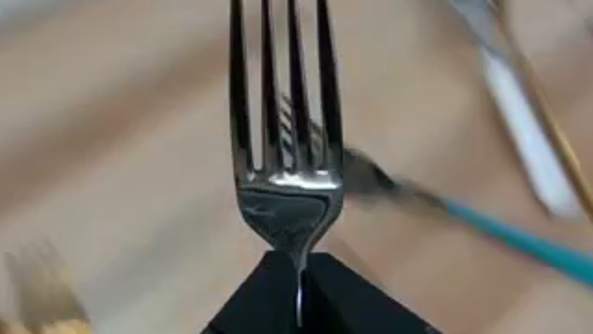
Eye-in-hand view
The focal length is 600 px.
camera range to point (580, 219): 31.1 centimetres.
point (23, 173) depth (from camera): 26.0 centimetres.
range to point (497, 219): 30.1 centimetres.
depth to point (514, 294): 28.3 centimetres.
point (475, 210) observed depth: 30.1 centimetres.
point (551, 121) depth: 33.7 centimetres.
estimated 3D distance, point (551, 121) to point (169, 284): 22.2 centimetres.
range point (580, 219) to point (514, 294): 6.0 centimetres.
